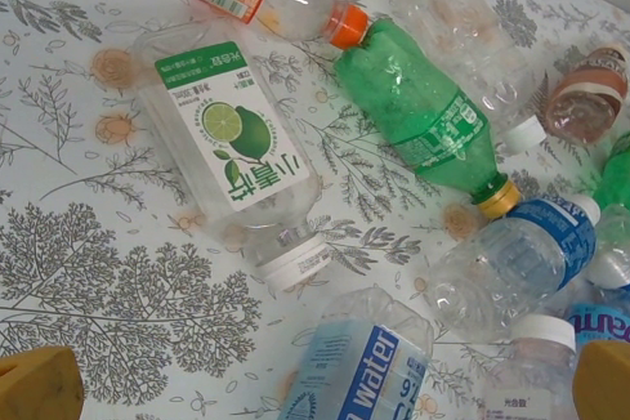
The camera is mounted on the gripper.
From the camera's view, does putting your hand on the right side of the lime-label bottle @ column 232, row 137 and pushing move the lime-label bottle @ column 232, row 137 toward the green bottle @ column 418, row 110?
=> no
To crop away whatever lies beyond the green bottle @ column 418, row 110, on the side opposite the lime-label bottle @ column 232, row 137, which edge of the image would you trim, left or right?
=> right
